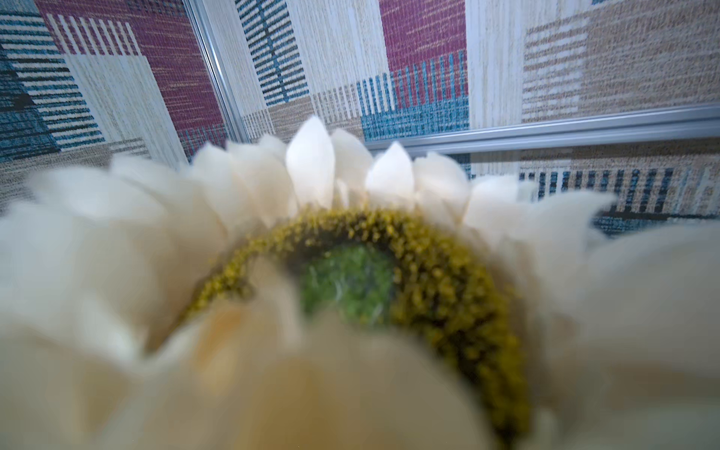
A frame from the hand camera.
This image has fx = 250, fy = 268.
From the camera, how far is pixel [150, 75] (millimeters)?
595 mm, roughly.
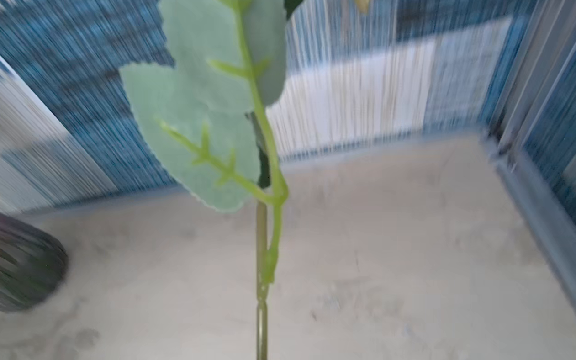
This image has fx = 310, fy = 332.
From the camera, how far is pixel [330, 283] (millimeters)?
321 mm, roughly.
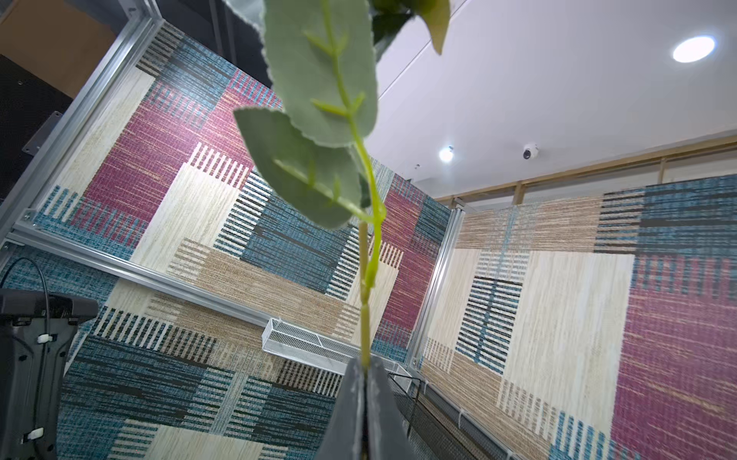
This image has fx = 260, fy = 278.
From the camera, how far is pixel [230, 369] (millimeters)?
674 mm, roughly.
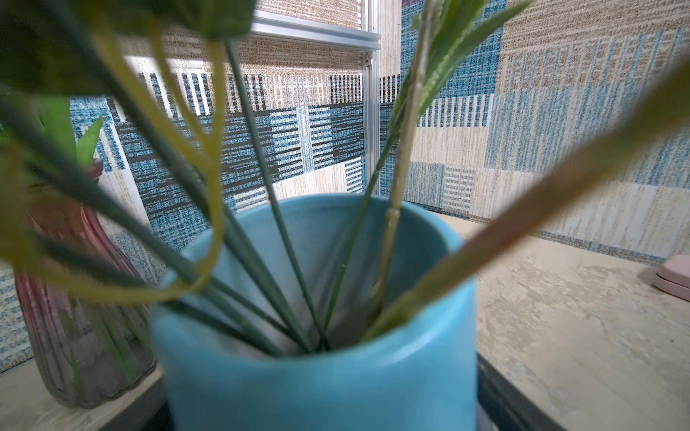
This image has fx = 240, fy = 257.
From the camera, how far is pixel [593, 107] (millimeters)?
397 mm, roughly.
